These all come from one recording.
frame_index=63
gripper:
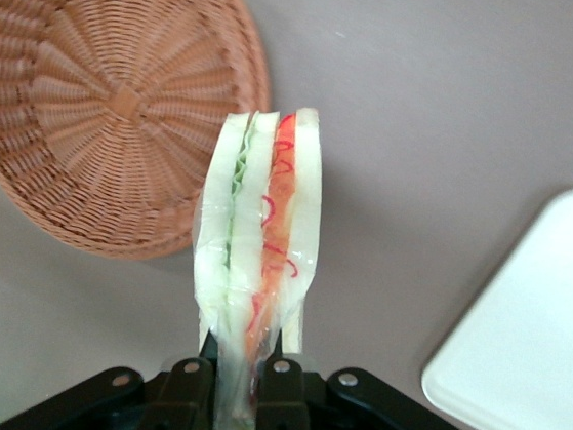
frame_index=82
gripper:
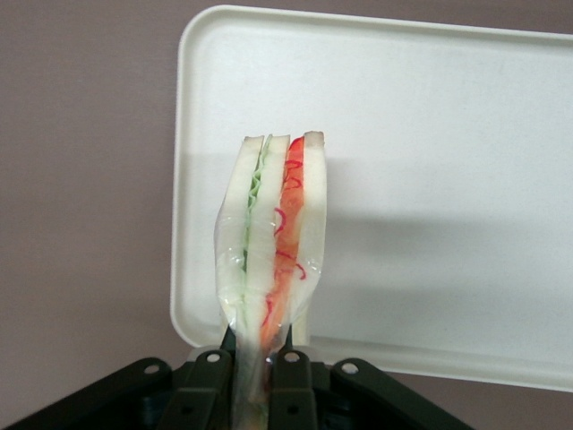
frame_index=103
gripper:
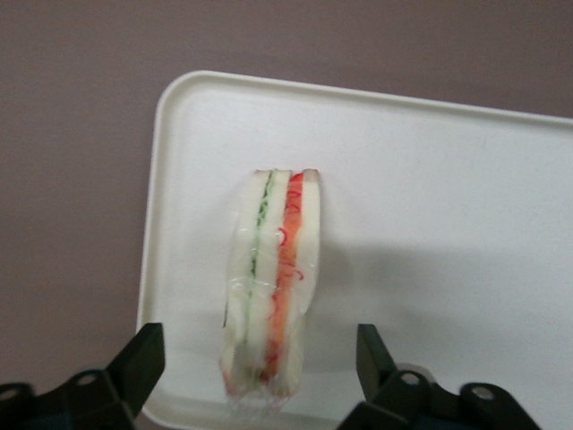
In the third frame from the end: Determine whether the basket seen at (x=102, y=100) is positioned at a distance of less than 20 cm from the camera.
no

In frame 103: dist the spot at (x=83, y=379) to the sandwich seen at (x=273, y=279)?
About 10.2 cm apart.

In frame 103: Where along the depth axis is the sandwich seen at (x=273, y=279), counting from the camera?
The depth is 18.9 cm.

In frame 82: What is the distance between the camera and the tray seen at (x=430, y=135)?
Its depth is about 26.0 cm.

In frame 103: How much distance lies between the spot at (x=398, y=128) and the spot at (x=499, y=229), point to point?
Just about 10.4 cm.

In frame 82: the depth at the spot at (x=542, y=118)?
25.4 cm, roughly.

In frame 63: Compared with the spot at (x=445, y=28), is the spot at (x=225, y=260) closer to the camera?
yes

